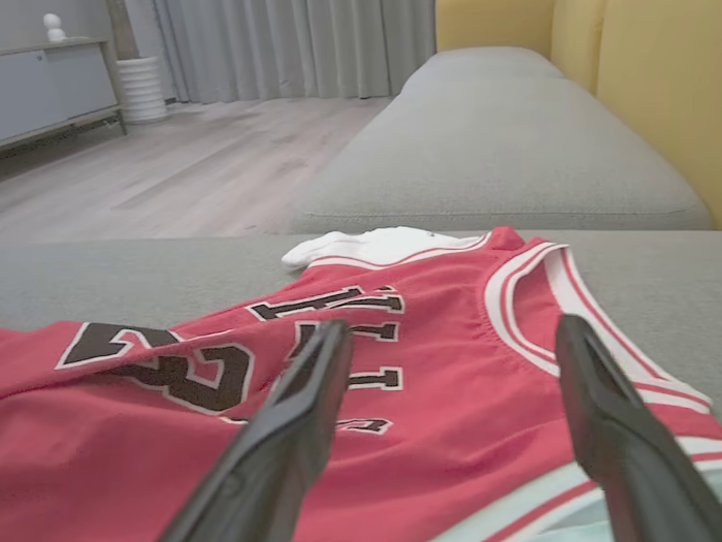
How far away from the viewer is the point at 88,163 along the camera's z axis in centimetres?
254.9

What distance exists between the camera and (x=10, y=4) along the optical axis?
280.6cm

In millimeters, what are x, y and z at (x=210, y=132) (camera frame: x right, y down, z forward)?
(-803, -754, 2978)

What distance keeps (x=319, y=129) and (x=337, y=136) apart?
0.263 m

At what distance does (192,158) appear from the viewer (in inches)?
97.24

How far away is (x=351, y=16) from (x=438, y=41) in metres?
1.104

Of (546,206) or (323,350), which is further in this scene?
(546,206)

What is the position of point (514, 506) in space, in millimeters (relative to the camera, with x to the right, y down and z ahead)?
(57, 89, 181)

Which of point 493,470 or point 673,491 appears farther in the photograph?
point 493,470

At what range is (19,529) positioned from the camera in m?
0.214

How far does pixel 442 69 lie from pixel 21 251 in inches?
59.24

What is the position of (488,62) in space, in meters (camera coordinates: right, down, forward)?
(0.477, -0.782, 1.878)

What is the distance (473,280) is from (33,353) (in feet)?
0.759

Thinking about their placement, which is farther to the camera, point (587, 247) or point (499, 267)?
point (587, 247)

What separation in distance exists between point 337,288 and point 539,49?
265.3 centimetres

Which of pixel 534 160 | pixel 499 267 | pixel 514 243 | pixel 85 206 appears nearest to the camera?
pixel 499 267

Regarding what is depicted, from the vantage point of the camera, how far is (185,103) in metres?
3.983

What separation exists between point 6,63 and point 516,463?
279.1 centimetres

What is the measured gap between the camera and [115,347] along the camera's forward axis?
0.802 ft

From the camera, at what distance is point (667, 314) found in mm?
291

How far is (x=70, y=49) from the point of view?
2.693 m

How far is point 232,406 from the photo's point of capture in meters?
0.244

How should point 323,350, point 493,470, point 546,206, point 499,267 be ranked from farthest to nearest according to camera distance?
point 546,206 > point 499,267 > point 493,470 > point 323,350
